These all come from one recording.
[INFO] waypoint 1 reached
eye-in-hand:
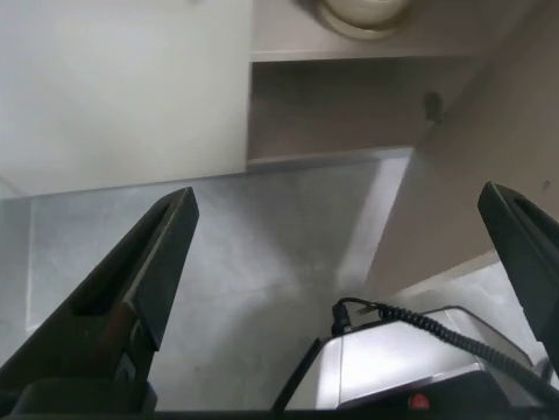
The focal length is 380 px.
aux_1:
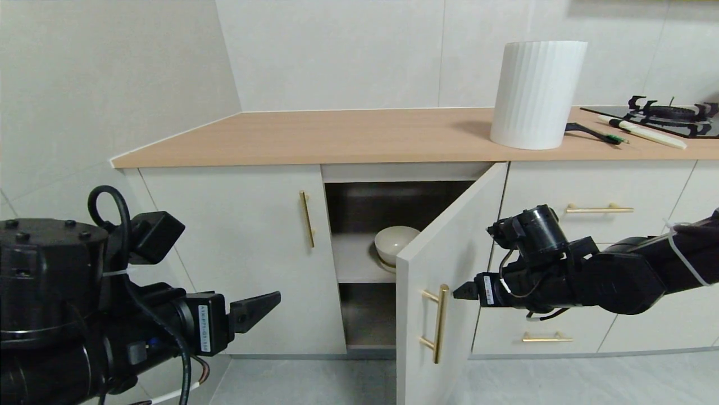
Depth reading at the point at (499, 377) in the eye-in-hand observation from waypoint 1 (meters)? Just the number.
0.593
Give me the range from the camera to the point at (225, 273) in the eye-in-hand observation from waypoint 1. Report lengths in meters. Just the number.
0.831
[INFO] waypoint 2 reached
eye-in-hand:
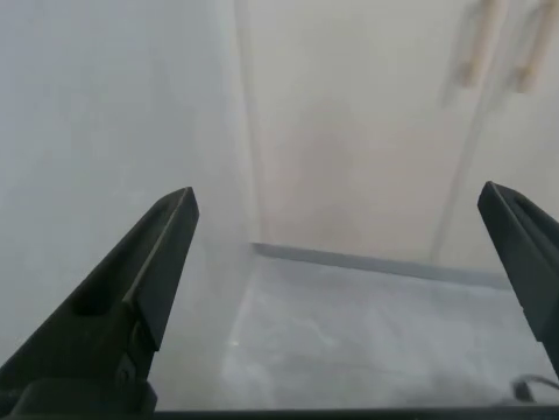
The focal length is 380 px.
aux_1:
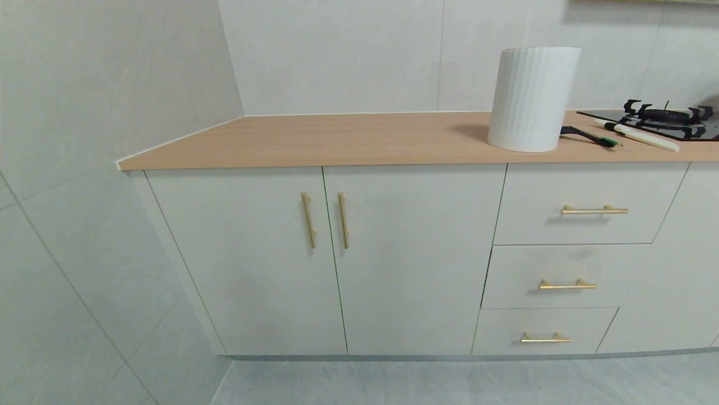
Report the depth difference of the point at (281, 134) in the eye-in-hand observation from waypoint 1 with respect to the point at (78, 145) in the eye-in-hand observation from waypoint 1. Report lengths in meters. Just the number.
0.188
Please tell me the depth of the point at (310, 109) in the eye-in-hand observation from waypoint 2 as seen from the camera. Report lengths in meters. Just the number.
0.682
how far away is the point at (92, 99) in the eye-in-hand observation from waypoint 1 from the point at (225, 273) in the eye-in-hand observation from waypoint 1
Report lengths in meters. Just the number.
0.434
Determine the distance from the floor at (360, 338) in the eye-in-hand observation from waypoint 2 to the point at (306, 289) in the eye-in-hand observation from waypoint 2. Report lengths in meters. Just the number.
0.182
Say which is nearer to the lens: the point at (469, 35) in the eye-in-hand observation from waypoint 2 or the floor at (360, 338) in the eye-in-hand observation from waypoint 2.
point at (469, 35) in the eye-in-hand observation from waypoint 2
